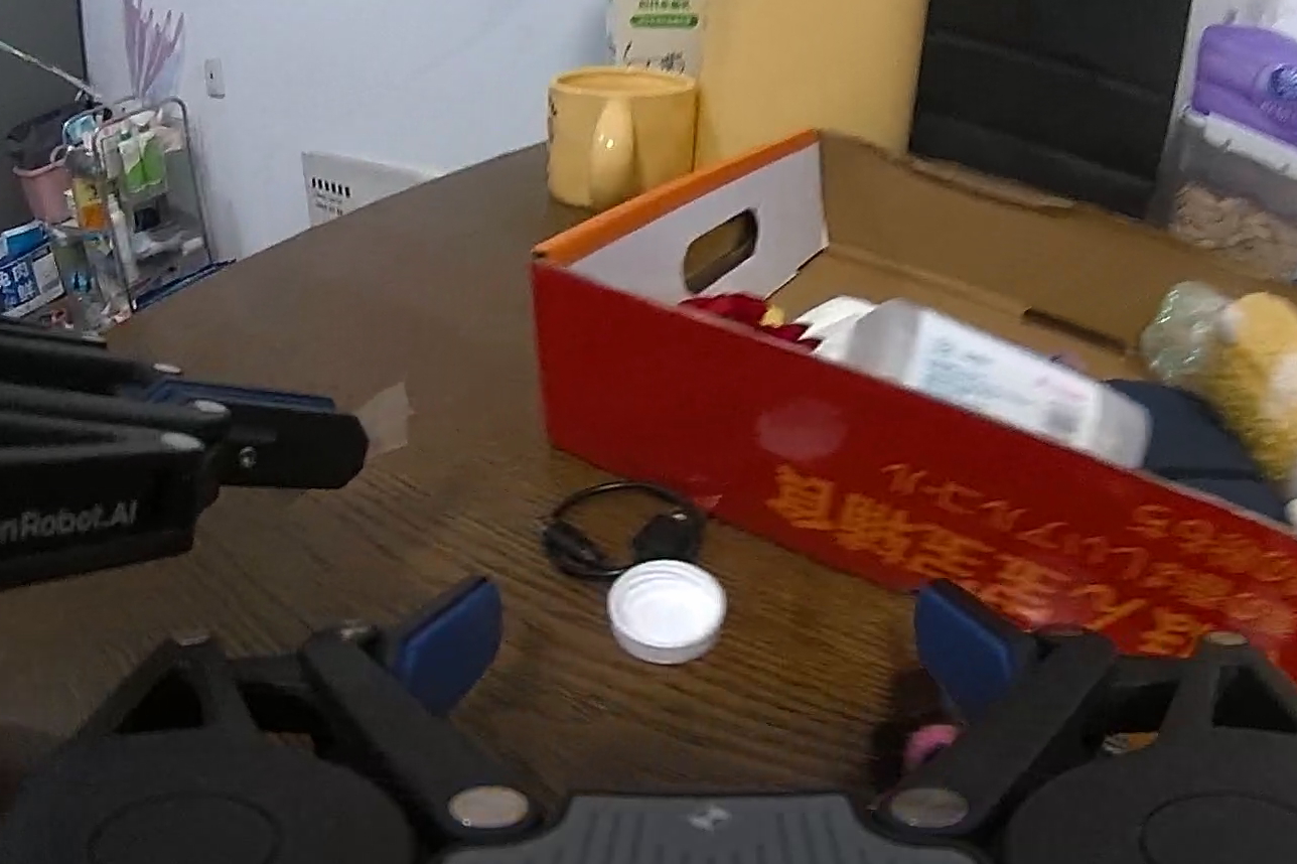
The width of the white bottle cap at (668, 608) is 3.0 centimetres.
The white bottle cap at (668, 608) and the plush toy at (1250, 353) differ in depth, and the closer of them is the white bottle cap.
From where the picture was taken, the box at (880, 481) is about 18.8 centimetres away.
